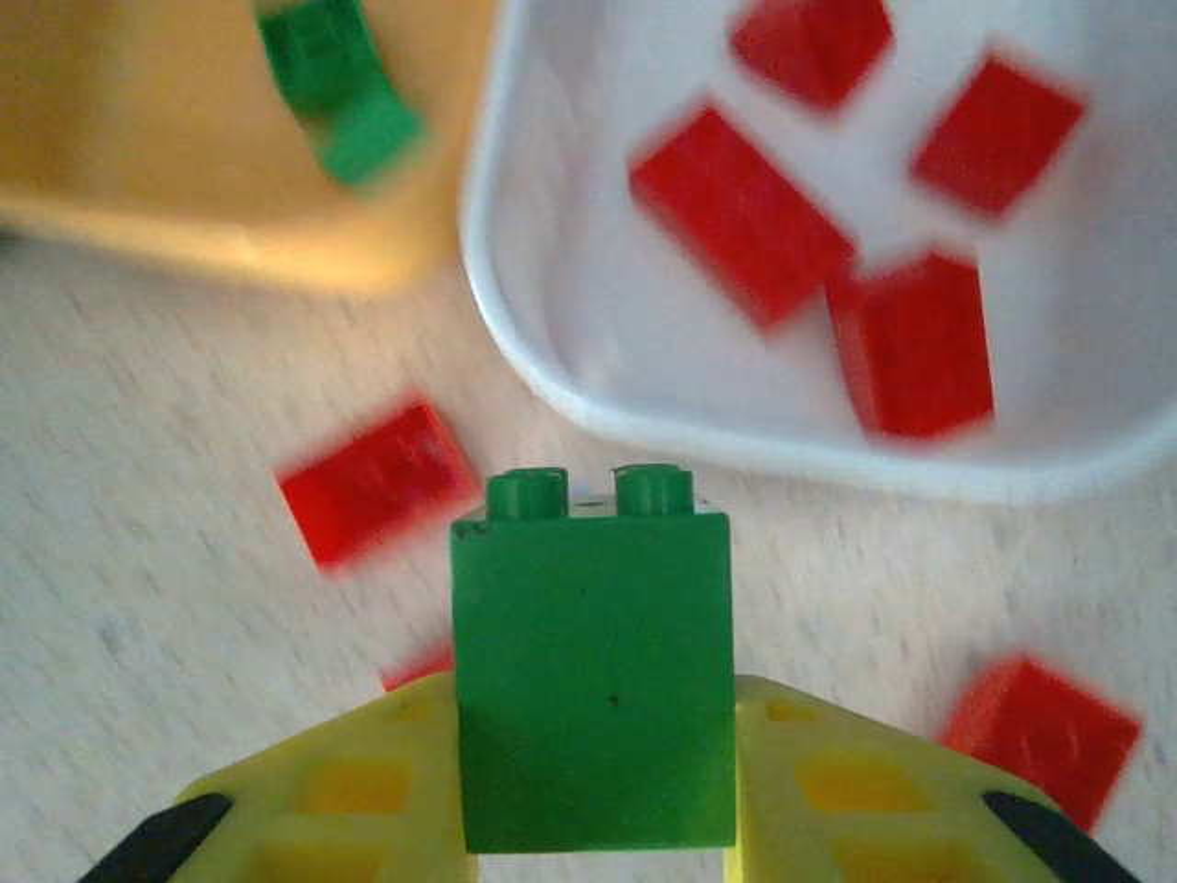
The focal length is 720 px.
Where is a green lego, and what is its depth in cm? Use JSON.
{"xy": [591, 602], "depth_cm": 8.0}
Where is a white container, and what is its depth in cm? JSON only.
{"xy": [598, 311], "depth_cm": 21.9}
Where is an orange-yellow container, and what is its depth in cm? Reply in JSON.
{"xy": [153, 142], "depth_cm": 23.7}
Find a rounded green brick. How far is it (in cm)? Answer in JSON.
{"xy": [651, 488], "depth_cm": 8.3}
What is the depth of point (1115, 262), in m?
0.185
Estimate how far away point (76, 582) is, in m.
0.227
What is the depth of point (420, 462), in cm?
19.7
